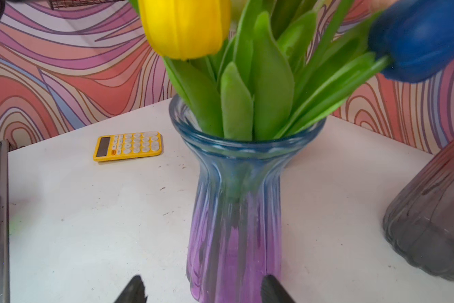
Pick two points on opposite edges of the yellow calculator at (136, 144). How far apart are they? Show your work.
True size ~ 14.3 cm
Edge pixels: (95, 149), (162, 142)
Apparent size = sqrt((162 - 95)**2 + (149 - 142)**2) = 67 px
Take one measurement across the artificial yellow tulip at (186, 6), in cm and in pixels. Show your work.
True size ~ 3.4 cm
Edge pixels: (138, 6), (230, 6)
Apparent size = 230 - 138 = 92 px
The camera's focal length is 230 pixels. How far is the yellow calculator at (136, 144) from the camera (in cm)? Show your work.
Distance = focal length * true size / apparent size = 230 * 14.3 / 67 = 49.1 cm
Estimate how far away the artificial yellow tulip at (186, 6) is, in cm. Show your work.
Distance = focal length * true size / apparent size = 230 * 3.4 / 92 = 8.5 cm
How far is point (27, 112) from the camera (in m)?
0.57
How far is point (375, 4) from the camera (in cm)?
13.1
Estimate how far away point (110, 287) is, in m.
0.28
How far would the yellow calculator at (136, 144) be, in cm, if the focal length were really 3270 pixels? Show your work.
Distance = focal length * true size / apparent size = 3270 * 14.3 / 67 = 697.9 cm
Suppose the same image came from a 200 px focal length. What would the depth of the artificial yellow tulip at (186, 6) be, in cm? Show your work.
Distance = focal length * true size / apparent size = 200 * 3.4 / 92 = 7.4 cm
